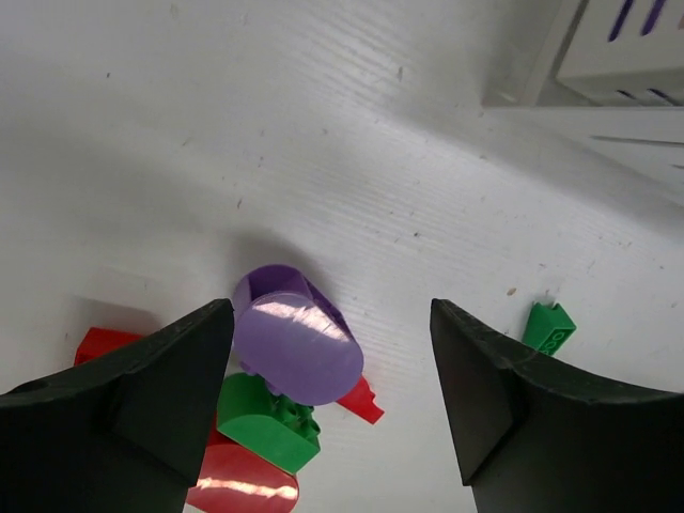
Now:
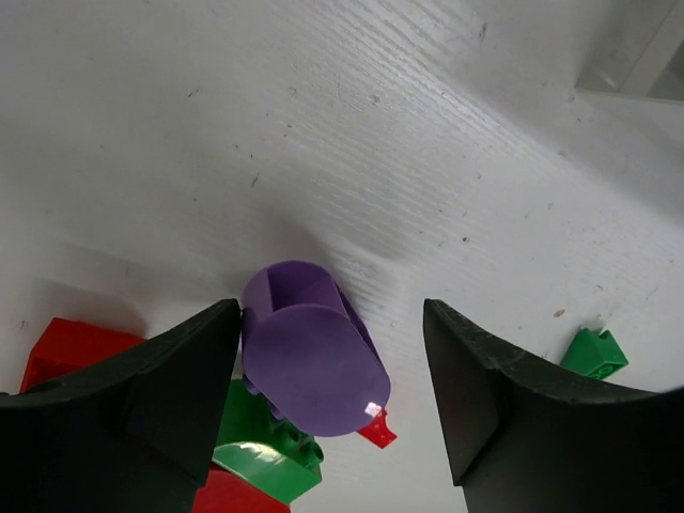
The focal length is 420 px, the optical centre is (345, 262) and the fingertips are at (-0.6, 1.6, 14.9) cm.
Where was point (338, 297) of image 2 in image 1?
[308, 290]
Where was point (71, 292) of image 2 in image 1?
[103, 305]
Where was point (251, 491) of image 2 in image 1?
[260, 462]
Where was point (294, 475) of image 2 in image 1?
[296, 446]
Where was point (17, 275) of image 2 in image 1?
[62, 294]
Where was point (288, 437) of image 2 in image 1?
[287, 412]
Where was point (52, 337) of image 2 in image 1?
[92, 340]
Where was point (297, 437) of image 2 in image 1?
[295, 412]
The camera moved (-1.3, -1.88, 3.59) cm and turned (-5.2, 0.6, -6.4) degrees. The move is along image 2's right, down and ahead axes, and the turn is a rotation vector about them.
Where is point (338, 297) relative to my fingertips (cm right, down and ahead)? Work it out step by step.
Same point in image 1: (308, 290)
Lens distortion: small
Without the rotation = (308, 290) rotated by (5.2, -0.6, 6.4) degrees = (303, 247)
Disparity in y = 247 - 297 = -50 px
Pixels from centre = 247 - 262 = -15 px
Depth = (focal length * move down - pixels from centre * move ahead) / disparity = (420 * (-1.88) - (-15) * 3.59) / (-50) = (-789.6 - (-53.85)) / (-50) = -735.75 / (-50) = 14.7 cm
Right of the camera = (x - centre x) * depth / focal length = (338 - 345) * 14.7 / 420 = -0.2 cm
Down from the camera = (y - centre y) * depth / focal length = (297 - 262) * 14.7 / 420 = 1.2 cm
From the fingertips = (right, down, depth) - fingertips = (-0.2, 1.2, 14.7) - (-0.6, 1.6, 14.9) = (0.4, -0.4, -0.2) cm
Between the fingers? yes
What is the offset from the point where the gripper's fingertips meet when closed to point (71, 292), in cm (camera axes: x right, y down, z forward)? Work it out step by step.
Same point in image 1: (103, 305)
Lens distortion: small
Without the rotation = (103, 305) rotated by (5.2, -0.6, 6.4) degrees = (96, 239)
Disparity in y = 239 - 292 = -53 px
Pixels from centre = 239 - 262 = -23 px
Depth = (focal length * move down - pixels from centre * move ahead) / disparity = (420 * (-1.88) - (-23) * 3.59) / (-53) = (-789.6 - (-82.57)) / (-53) = -707.03 / (-53) = 13.3 cm
Right of the camera = (x - centre x) * depth / focal length = (71 - 345) * 13.3 / 420 = -8.7 cm
Down from the camera = (y - centre y) * depth / focal length = (292 - 262) * 13.3 / 420 = 0.9 cm
From the fingertips = (right, down, depth) - fingertips = (-8.7, 0.9, 13.3) - (-0.6, 1.6, 14.9) = (-8.1, -0.7, -1.6) cm
Between the fingers? no
